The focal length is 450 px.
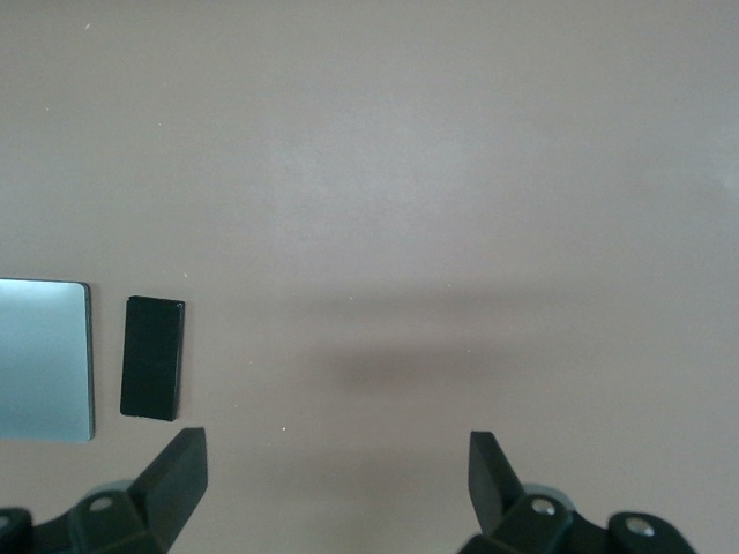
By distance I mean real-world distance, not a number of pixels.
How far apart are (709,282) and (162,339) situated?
2.247 ft

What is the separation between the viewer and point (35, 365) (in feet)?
1.884

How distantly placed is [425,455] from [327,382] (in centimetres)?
15.9

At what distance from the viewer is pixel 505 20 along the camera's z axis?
1.696ft

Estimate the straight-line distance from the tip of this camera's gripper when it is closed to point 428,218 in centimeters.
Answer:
41.2

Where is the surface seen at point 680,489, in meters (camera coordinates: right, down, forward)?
(0.399, 0.274, 0.573)

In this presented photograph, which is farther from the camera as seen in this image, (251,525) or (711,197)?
(251,525)

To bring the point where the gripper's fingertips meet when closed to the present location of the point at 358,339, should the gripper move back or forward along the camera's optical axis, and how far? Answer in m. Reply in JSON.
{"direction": "forward", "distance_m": 0.401}

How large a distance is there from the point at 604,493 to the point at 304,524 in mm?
398

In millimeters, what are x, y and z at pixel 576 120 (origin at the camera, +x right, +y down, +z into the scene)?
(243, -188, 527)

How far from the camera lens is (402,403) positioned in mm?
572

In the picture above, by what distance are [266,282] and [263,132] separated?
7.22 inches

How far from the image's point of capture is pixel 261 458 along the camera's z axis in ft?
1.926

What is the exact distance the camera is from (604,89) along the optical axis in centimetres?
52.2

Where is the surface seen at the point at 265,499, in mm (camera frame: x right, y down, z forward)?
(-144, 295, 594)

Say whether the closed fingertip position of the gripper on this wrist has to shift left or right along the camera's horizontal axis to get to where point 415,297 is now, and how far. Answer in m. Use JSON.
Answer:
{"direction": "right", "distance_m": 0.064}

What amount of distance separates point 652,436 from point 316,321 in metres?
0.454

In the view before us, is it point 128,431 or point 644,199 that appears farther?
point 128,431

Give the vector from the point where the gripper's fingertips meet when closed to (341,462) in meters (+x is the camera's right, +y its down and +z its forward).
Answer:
(-0.030, 0.181, 0.420)

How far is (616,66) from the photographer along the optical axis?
0.519 m

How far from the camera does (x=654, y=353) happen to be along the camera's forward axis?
555 mm

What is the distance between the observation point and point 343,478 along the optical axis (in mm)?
586

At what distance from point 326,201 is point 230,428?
321 millimetres

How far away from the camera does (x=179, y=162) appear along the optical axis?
547 millimetres

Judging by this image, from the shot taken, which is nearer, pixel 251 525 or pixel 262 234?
pixel 262 234
